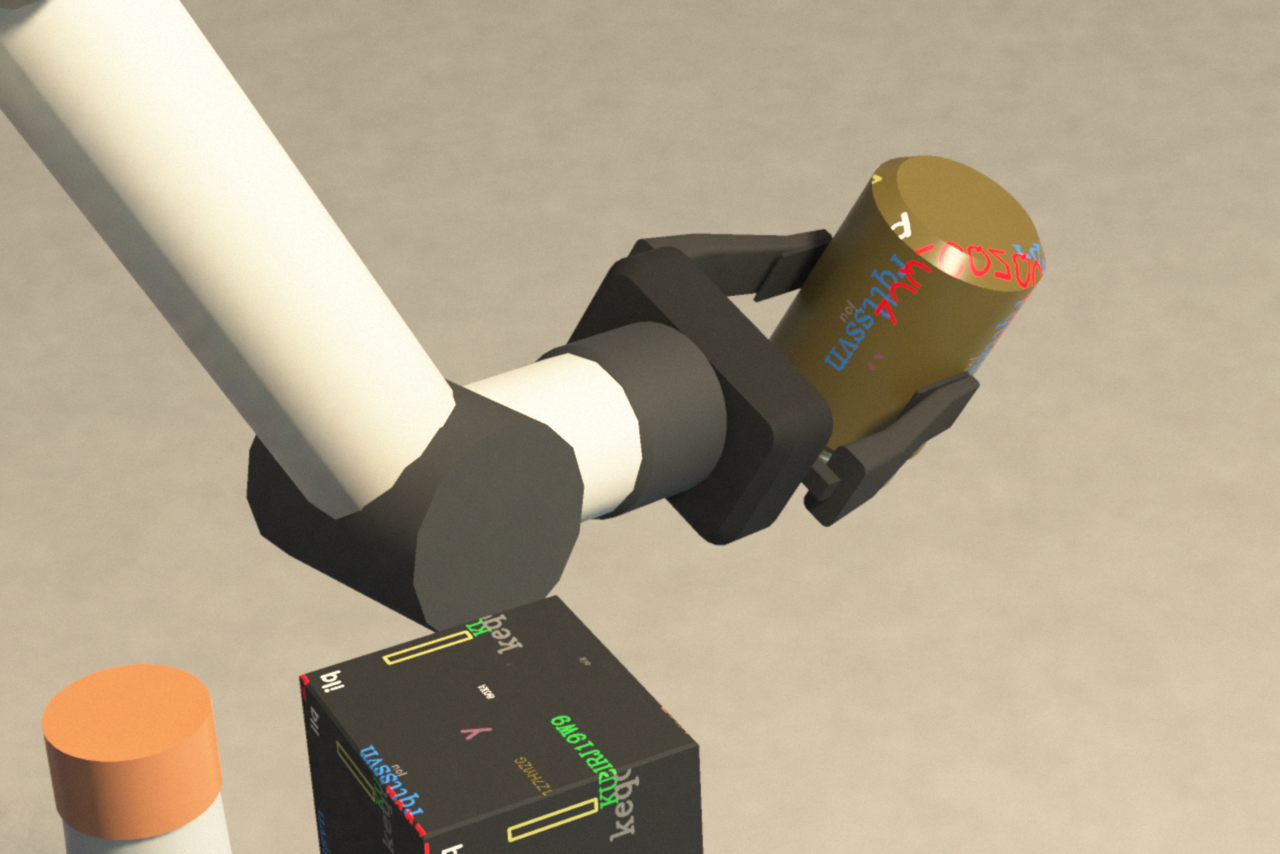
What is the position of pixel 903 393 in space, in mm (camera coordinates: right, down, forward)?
(88, -11, 967)

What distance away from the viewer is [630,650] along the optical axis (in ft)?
7.113

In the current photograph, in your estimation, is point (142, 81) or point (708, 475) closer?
point (142, 81)

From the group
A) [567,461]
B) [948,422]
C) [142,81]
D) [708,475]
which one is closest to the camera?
[142,81]

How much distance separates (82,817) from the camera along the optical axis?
511mm

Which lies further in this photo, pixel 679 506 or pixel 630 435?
pixel 679 506

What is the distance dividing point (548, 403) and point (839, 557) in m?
1.452

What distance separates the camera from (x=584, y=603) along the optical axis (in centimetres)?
222.7

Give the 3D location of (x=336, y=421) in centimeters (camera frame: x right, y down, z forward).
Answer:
(-8.0, -0.1, 76.1)

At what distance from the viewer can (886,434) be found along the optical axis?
3.014 feet

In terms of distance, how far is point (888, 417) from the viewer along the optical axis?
3.193ft

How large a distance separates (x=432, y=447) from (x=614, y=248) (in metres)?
1.994

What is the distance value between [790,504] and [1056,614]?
260 millimetres

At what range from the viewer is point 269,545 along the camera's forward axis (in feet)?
7.614

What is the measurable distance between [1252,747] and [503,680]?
143.0 cm

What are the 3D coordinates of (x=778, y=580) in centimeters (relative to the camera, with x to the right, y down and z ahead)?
(10.7, 11.9, 224.4)

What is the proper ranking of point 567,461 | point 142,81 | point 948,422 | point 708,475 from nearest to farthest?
point 142,81
point 567,461
point 708,475
point 948,422

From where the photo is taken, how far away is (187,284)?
28.45 inches

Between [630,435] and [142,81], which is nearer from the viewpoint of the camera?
[142,81]

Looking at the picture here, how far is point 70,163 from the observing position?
27.39 inches

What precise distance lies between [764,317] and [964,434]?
0.277m

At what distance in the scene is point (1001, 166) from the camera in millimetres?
2893

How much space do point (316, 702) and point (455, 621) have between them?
11.4 centimetres
